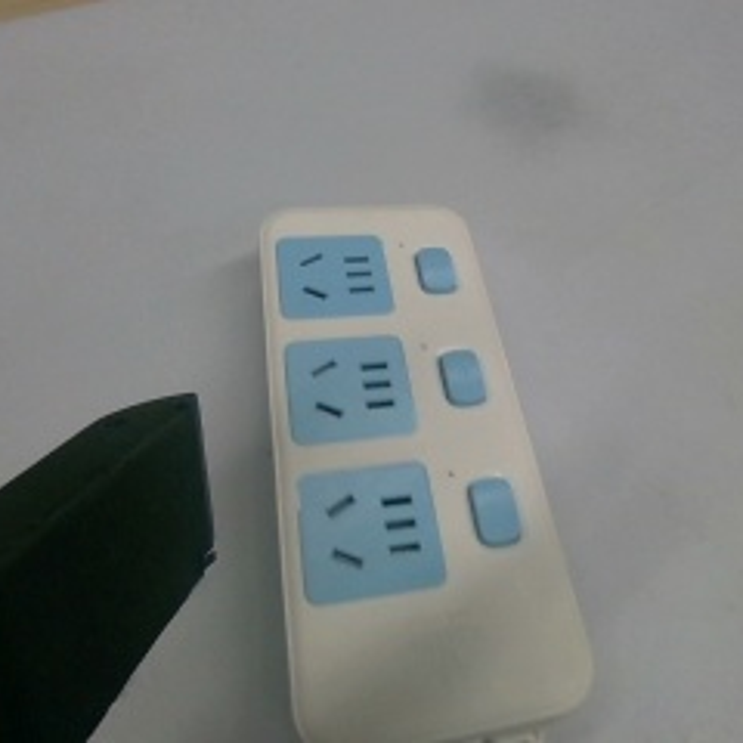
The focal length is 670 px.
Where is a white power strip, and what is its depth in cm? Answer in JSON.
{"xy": [438, 654], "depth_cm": 15.9}
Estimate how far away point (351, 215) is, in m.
0.229
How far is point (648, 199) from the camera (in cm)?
30.8
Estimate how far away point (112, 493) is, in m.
0.071
